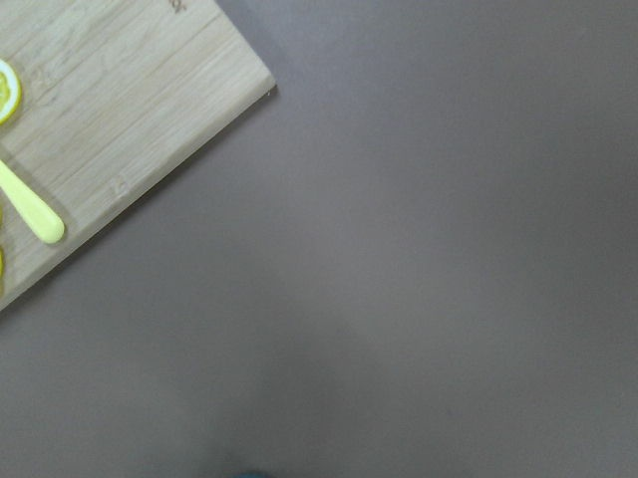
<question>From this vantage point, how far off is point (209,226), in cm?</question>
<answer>approximately 35.8 centimeters</answer>
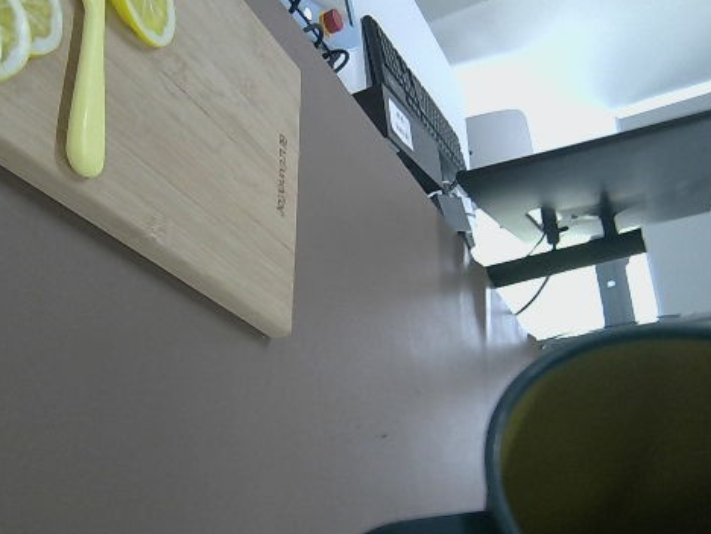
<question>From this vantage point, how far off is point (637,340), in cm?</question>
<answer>approximately 14.3 centimeters</answer>
